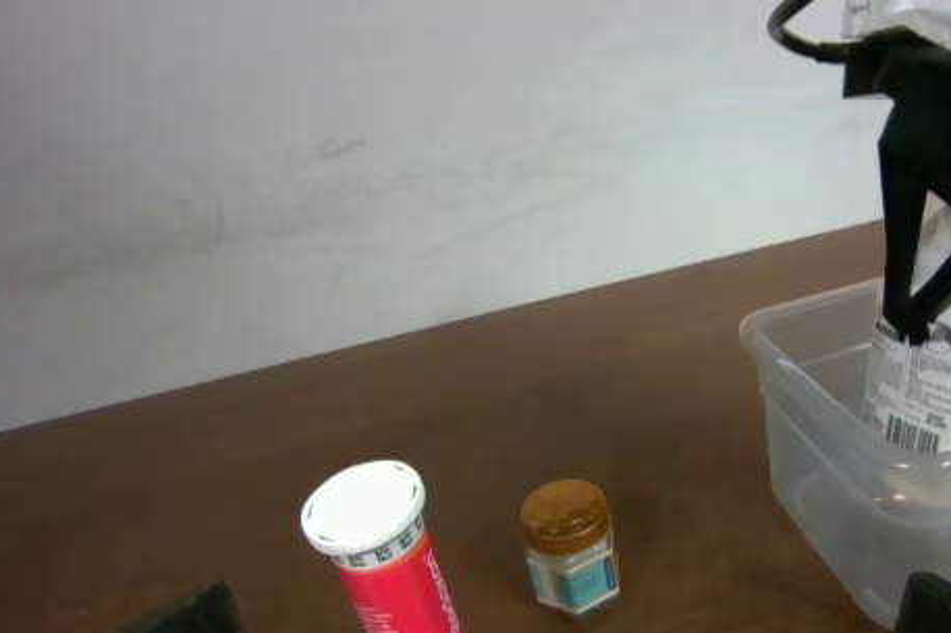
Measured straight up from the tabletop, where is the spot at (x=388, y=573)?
~12 cm
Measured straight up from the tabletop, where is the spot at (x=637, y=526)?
~0 cm
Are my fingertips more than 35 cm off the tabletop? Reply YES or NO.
NO
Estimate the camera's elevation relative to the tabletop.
~25 cm
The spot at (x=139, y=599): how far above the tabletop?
~0 cm
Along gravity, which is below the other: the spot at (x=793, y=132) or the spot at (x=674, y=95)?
The spot at (x=793, y=132)
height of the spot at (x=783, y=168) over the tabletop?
~7 cm
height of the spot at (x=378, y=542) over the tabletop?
~14 cm
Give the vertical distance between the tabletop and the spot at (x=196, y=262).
~10 cm
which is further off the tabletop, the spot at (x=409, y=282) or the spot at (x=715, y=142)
The spot at (x=715, y=142)
